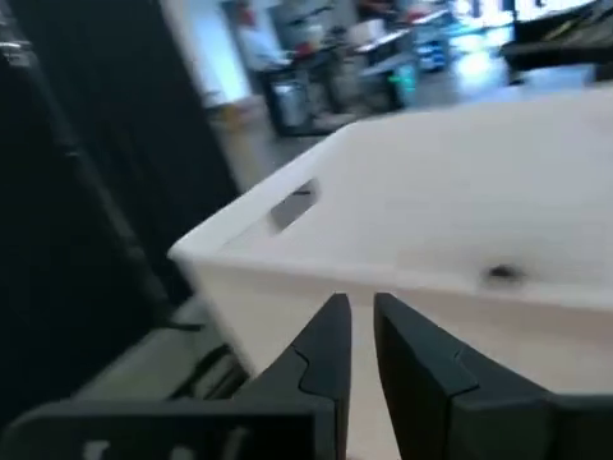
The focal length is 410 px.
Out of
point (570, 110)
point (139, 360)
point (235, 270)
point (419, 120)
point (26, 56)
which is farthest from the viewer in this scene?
point (139, 360)

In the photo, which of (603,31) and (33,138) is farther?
(33,138)

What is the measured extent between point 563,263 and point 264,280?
0.304 metres

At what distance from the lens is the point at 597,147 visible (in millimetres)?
339

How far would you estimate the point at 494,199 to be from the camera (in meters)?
0.402

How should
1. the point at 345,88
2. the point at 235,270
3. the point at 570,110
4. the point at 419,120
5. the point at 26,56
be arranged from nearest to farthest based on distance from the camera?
1. the point at 235,270
2. the point at 570,110
3. the point at 419,120
4. the point at 26,56
5. the point at 345,88

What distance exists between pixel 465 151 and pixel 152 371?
6.208ft

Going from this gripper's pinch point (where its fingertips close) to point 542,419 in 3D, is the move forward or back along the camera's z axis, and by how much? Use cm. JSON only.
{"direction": "back", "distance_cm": 7.2}

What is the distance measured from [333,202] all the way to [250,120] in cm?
409.8

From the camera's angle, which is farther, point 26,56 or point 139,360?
point 139,360

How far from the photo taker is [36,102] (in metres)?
1.658

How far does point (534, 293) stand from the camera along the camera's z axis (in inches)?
6.07

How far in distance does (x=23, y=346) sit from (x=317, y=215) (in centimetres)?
175.9

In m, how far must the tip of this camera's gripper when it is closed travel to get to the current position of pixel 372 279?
0.088

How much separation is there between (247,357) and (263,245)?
10.6 cm

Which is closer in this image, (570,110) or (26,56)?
(570,110)

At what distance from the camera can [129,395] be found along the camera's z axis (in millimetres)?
1819

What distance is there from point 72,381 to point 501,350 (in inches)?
81.16

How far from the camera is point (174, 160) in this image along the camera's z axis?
2.121m

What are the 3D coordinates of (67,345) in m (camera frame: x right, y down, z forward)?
(-1.025, 0.495, 1.783)

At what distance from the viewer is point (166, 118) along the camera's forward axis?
208.4cm

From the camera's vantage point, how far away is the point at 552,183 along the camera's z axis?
0.368 metres

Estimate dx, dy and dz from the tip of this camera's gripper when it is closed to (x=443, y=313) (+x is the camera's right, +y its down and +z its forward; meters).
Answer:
(0.048, 0.018, 0.075)

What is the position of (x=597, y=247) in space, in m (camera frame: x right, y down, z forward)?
(0.263, 0.016, 0.364)

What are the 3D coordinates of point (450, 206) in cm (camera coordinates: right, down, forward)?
(15.1, -2.5, 43.1)

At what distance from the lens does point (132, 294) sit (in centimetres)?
198.2

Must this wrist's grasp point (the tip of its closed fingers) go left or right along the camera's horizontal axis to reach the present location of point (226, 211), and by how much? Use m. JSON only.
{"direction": "left", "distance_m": 0.079}
